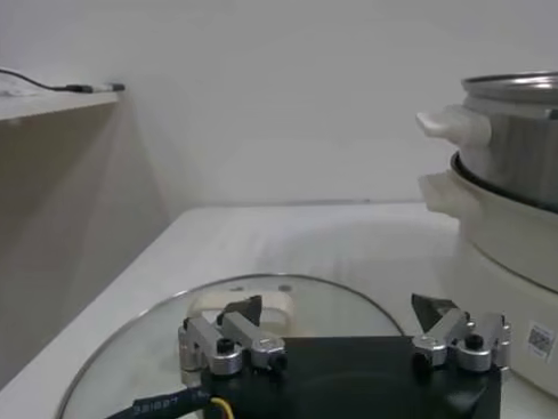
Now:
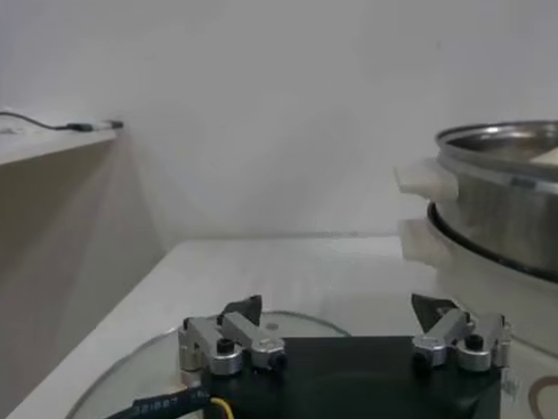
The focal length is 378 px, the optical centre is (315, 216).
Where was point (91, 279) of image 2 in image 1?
[97, 249]
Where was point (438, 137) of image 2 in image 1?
[465, 82]
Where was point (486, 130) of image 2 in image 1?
[515, 81]
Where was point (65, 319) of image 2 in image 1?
[72, 289]
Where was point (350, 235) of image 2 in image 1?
[361, 203]
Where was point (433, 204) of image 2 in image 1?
[456, 157]
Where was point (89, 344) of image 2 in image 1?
[96, 307]
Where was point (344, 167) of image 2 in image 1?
[354, 131]
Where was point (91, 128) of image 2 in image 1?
[91, 90]
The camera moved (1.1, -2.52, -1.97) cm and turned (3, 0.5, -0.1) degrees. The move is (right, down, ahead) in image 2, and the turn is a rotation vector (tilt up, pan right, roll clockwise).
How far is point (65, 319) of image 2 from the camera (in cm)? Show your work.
In image 1: (72, 289)
Lens distortion: small
Without the rotation = (72, 289) rotated by (-3, -0.5, 0.1) degrees = (64, 310)
Parallax in y = 310 - 319 = -9 px, too small to triangulate
Estimated depth ≈ 83.8 cm
